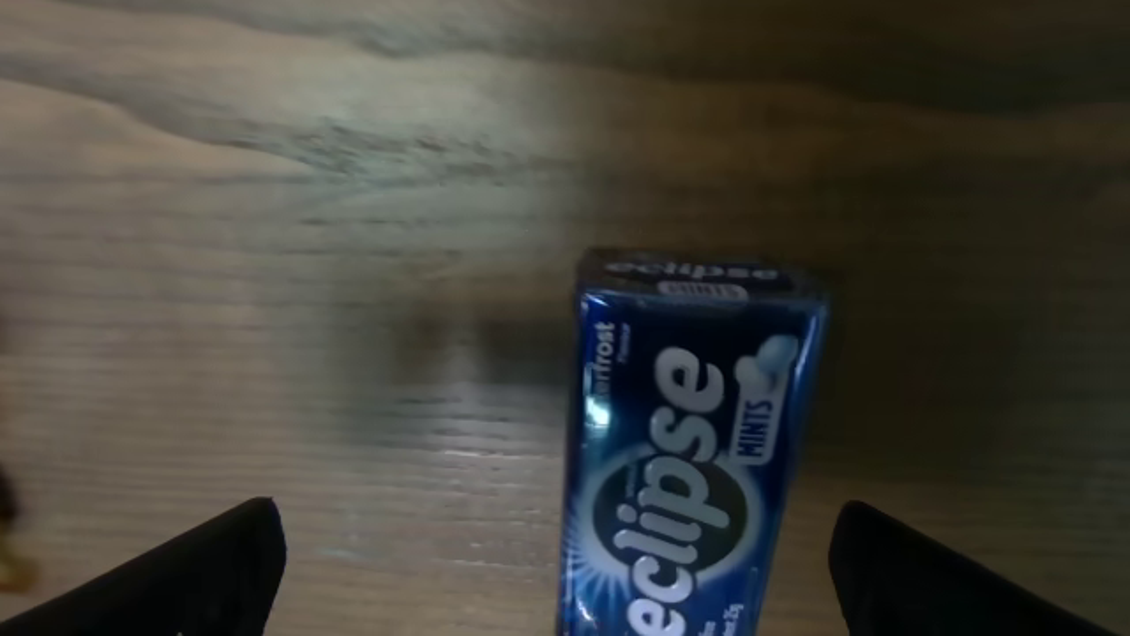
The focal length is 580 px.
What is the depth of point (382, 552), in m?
0.14
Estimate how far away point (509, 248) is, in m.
0.11
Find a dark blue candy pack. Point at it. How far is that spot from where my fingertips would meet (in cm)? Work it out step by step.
Where the fingertips would meet: at (563, 501), depth: about 9.9 cm
Dark blue candy pack: at (700, 336), depth: about 8.6 cm
Ahead = object depth - fingertip depth = 8.6 - 9.9 = -1.3 cm
Right of the fingertips: about 2.0 cm
Down from the fingertips: about -2.9 cm
Total distance = sqrt(ahead^2 + right^2 + down^2) = sqrt((-1.3)^2 + 2.0^2 + (-2.9)^2) = 3.8 cm
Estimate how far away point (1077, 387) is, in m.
0.11
